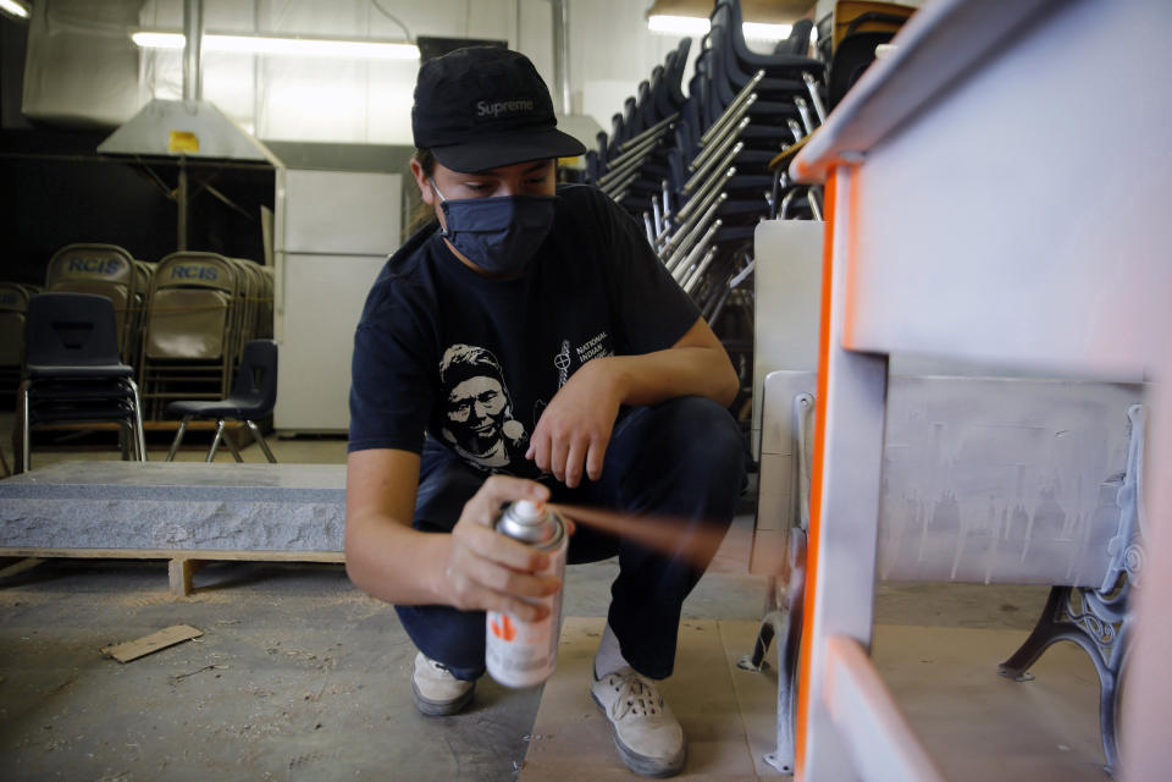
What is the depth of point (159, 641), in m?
1.714
